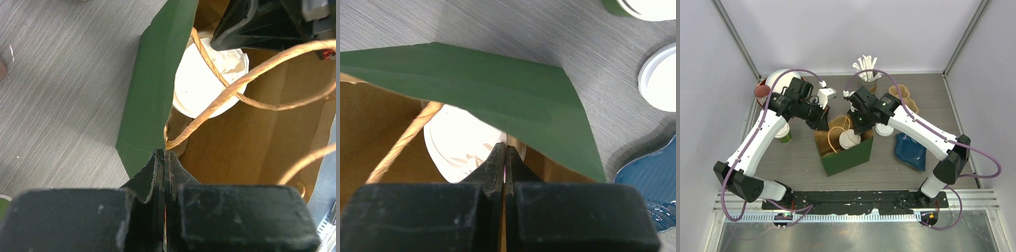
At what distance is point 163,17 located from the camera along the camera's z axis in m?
0.227

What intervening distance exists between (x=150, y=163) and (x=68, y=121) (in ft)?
0.923

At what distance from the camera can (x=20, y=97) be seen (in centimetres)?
31.5

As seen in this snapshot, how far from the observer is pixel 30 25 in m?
0.304

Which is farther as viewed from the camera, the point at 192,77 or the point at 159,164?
the point at 192,77

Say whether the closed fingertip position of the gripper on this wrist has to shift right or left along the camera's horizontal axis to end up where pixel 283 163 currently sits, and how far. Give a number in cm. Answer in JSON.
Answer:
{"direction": "right", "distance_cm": 10.6}

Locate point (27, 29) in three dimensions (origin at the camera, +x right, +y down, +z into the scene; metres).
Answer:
(-0.210, -0.145, 0.303)

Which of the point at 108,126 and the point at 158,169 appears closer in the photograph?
the point at 158,169

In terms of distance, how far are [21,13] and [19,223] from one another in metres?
0.376

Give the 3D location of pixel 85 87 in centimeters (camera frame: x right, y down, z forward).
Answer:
(-13.9, -6.5, 34.3)

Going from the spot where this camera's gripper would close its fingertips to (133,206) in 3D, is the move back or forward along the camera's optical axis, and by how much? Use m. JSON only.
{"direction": "back", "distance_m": 0.113}

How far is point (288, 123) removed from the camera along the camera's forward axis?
186 millimetres

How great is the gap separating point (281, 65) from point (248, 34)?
0.077 m

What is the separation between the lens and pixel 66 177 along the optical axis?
0.357 m

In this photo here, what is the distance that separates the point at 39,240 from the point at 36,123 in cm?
35.7

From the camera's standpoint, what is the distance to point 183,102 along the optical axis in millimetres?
208

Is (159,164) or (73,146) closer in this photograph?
(159,164)

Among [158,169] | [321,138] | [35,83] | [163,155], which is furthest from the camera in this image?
[35,83]

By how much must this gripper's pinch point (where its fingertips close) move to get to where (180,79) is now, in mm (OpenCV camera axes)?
(15, -64, 48)

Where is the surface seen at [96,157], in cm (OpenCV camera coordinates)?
(-12.8, 5.4, 36.8)

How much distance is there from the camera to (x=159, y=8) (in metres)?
0.361

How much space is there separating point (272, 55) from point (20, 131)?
0.373 metres

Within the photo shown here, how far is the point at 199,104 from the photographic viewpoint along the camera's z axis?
21.2cm

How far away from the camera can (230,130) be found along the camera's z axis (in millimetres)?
262

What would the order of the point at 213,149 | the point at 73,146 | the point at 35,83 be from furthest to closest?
1. the point at 73,146
2. the point at 35,83
3. the point at 213,149

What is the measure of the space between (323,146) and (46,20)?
0.384 m

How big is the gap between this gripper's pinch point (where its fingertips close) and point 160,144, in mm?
8
